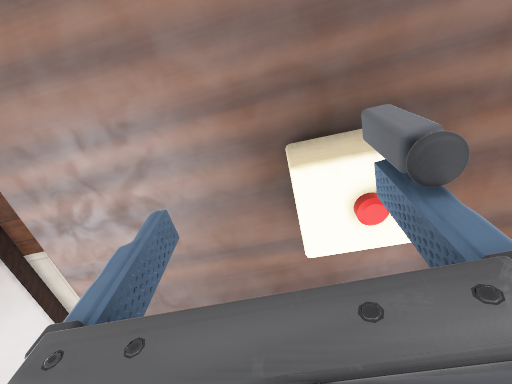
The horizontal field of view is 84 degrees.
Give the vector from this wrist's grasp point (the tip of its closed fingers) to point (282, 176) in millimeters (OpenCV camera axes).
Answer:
(16, -19, 98)

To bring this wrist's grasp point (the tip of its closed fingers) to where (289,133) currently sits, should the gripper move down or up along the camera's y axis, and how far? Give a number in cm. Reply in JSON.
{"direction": "up", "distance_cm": 5.4}

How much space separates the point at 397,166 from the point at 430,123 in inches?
0.75

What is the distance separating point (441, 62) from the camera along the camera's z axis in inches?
8.11

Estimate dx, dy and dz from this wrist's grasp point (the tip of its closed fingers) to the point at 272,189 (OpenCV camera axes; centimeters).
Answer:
(0.8, -0.8, 10.4)

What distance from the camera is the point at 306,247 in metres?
0.22

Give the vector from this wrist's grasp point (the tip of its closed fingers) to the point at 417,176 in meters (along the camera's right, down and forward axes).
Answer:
(0.049, -0.011, -0.055)

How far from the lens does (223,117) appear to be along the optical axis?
22.9 centimetres

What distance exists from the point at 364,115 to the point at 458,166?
2.31 inches

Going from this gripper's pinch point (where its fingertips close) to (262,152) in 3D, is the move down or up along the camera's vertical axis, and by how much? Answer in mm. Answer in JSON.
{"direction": "up", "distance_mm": 39}

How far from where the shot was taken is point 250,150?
0.790 ft

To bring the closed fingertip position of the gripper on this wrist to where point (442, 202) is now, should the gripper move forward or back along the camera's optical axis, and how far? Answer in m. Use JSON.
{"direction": "back", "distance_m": 0.055}

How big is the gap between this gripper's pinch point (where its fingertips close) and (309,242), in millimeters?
78

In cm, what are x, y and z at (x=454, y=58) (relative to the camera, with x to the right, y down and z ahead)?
(14.3, -9.6, 20.5)

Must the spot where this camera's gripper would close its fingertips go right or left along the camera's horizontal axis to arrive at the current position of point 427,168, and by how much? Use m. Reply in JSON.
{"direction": "right", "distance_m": 0.051}

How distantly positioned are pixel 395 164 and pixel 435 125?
1.9 cm

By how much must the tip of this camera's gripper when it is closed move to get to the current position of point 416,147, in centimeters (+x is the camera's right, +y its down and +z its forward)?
(4.7, -2.1, -5.8)

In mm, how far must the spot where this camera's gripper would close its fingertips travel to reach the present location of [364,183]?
78

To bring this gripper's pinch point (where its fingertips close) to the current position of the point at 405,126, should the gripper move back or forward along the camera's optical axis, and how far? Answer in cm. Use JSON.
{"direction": "back", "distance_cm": 4.4}

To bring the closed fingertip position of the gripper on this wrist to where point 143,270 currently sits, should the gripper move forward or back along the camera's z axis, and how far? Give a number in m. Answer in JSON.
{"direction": "back", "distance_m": 0.029}
